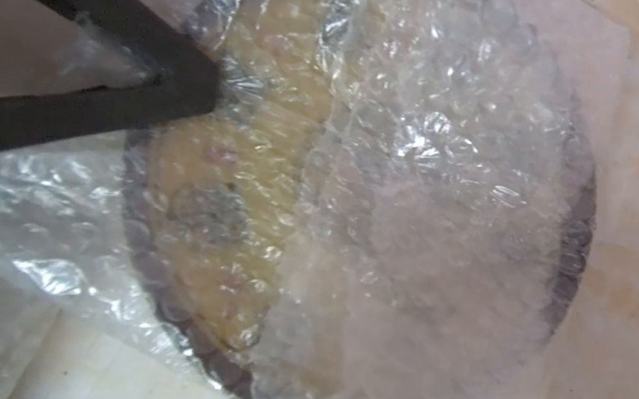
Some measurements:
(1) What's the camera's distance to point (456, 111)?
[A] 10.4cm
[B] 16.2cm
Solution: B
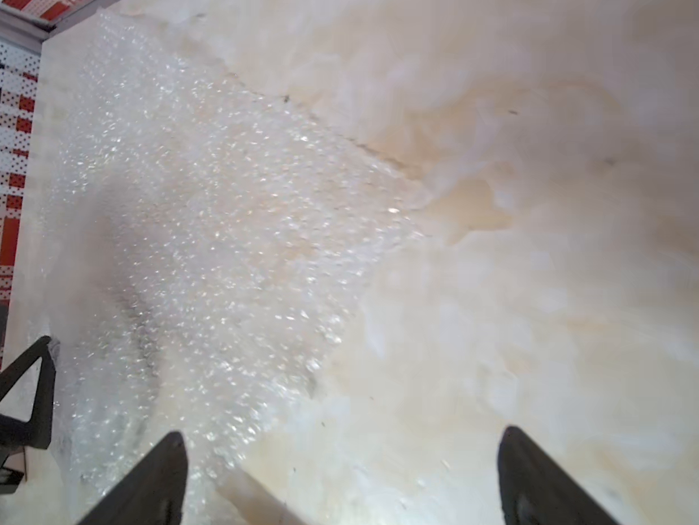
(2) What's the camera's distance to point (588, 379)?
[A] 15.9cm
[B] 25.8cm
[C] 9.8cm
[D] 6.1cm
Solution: A
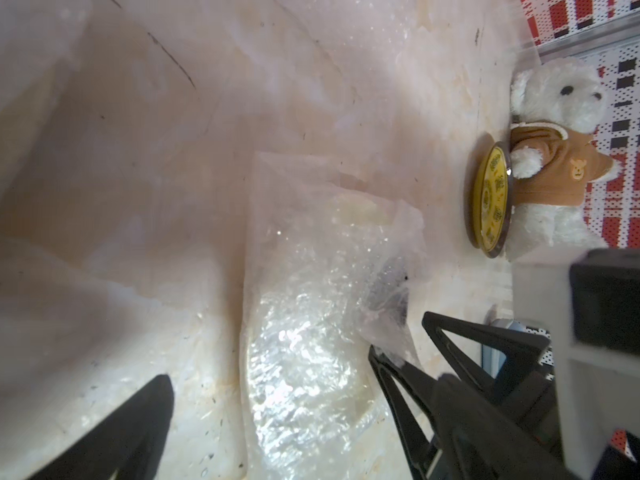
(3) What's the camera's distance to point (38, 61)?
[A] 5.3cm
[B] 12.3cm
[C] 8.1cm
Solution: C
